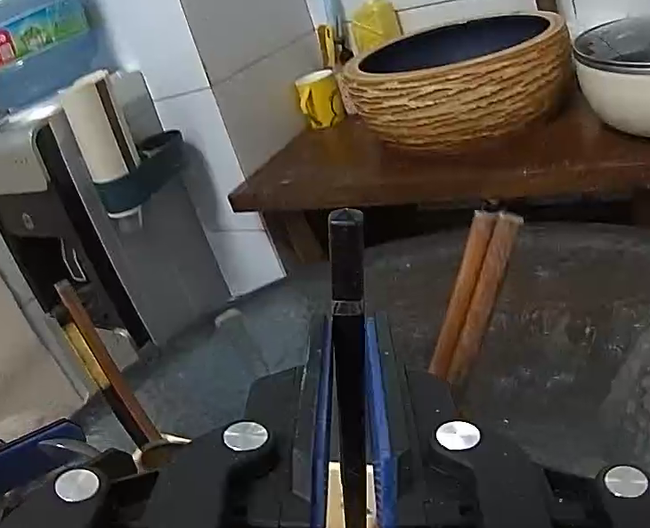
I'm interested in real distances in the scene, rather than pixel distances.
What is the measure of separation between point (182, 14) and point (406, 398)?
93.4cm

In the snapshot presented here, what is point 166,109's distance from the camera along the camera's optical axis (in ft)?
3.311

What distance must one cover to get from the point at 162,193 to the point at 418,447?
3.405 ft

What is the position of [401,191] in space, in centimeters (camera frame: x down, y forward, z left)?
(-10.7, 80.9, -11.3)

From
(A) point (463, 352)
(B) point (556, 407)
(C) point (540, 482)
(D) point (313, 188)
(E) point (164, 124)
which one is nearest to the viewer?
(C) point (540, 482)

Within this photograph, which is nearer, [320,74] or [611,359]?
[611,359]

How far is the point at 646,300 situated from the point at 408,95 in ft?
1.488

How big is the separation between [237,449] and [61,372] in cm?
130.8

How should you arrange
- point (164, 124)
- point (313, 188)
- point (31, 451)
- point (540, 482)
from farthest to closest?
point (164, 124) > point (313, 188) > point (31, 451) > point (540, 482)

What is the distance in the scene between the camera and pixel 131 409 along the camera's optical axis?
0.241 m

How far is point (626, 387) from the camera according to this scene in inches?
14.45

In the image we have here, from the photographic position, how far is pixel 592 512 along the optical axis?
0.068 m

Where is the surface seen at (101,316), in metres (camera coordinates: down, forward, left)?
(0.116, 1.048, 0.450)

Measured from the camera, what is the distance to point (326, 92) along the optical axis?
1.105 metres

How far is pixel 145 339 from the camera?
3.393 feet

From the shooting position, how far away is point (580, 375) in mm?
395

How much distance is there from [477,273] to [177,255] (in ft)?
3.269

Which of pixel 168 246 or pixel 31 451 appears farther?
pixel 168 246

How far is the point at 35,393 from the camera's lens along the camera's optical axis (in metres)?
1.137

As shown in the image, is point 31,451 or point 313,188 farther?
point 313,188

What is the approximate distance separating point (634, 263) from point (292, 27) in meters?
0.921

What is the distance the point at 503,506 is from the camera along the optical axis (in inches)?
2.63

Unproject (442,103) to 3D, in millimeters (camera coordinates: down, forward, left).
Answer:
(-222, 731, -165)
